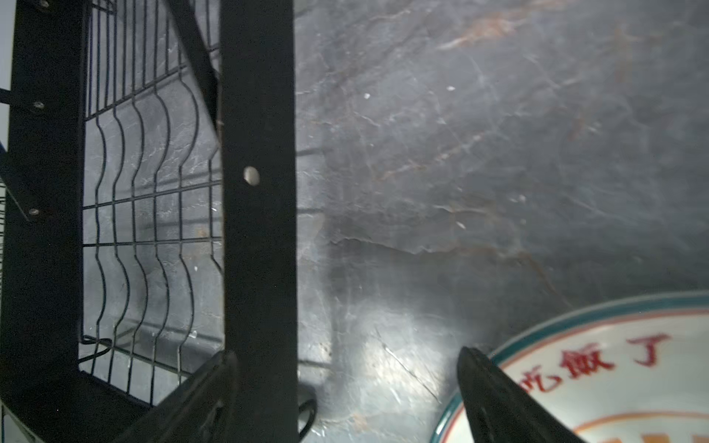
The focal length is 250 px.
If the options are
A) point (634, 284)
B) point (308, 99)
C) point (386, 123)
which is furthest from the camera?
point (308, 99)

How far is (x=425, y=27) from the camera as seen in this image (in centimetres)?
13.3

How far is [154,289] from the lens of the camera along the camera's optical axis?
0.244 meters

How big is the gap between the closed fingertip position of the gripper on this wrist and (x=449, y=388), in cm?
6.7

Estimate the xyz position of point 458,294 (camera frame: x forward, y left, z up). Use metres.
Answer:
(0.123, -0.056, -0.034)

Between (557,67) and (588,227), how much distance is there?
66mm

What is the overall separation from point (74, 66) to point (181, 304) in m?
0.245

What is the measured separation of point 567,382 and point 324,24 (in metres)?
0.215

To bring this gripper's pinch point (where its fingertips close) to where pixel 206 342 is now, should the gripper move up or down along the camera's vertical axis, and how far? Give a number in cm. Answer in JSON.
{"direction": "down", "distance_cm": 4.6}

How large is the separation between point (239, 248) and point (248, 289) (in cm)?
1.7

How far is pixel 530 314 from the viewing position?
0.361 ft

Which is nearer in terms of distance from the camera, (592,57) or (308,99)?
(592,57)

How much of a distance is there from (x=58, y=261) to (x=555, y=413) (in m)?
0.391

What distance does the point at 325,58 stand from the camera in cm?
16.1

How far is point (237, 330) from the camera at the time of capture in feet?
0.329

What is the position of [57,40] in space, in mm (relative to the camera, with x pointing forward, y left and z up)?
(235, 273, 160)

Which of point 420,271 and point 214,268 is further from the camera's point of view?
point 214,268

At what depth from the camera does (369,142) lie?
145mm

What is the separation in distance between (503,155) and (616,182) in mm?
41

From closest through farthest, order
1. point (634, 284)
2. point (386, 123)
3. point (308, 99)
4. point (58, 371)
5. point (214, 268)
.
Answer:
point (634, 284)
point (386, 123)
point (308, 99)
point (214, 268)
point (58, 371)

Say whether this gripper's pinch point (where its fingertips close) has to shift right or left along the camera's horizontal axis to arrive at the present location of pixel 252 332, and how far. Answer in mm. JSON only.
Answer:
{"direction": "left", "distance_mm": 39}

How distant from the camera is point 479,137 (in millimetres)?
121

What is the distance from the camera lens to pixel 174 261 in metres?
0.229

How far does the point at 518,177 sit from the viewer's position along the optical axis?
0.114m

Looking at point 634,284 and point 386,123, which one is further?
point 386,123

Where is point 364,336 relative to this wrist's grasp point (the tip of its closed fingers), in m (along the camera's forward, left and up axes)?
(0.050, -0.012, -0.013)

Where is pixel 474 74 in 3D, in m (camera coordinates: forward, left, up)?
(0.122, -0.063, 0.068)
